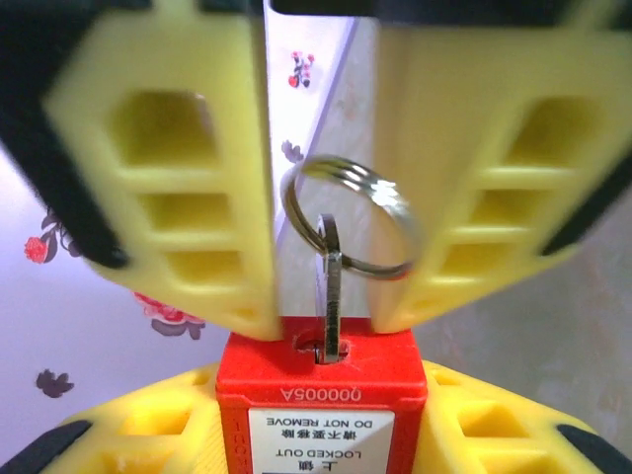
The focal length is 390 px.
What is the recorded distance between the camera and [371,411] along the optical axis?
7.0cm

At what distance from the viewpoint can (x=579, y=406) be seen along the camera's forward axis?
187 millimetres

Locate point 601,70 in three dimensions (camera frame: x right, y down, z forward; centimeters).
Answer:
(2.6, -1.5, 3.4)

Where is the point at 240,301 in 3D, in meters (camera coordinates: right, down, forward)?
(-0.012, 0.010, 0.062)

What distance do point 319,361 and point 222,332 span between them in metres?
0.547

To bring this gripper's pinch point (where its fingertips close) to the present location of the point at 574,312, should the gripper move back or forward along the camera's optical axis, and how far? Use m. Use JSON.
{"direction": "forward", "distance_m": 0.109}

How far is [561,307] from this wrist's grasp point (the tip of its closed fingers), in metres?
0.177

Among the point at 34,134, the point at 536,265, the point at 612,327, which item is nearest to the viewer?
the point at 34,134

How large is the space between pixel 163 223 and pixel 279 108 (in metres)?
0.622

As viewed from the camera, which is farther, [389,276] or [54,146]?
[389,276]

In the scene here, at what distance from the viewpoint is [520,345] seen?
222mm

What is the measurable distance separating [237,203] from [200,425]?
3.9cm

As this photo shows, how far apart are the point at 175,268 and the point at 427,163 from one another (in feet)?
0.120

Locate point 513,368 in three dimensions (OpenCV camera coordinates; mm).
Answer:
(114, 76, 221)

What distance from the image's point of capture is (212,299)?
0.200ft

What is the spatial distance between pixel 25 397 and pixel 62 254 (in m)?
0.183

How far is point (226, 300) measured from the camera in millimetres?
62

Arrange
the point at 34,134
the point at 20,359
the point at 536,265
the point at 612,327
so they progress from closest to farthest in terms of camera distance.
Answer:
the point at 34,134 → the point at 536,265 → the point at 612,327 → the point at 20,359

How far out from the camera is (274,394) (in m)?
0.069

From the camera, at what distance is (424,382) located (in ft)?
0.225

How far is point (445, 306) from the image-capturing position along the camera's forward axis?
0.068 m

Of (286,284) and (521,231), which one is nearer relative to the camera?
(521,231)

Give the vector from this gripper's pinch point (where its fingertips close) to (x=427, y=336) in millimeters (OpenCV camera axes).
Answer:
(81, 44, 190)

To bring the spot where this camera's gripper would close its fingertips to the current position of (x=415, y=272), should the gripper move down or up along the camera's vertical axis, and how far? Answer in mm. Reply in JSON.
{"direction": "up", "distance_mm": 25}

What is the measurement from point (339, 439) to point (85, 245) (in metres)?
0.048

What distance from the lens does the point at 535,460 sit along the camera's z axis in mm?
55

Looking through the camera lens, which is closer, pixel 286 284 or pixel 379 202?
pixel 379 202
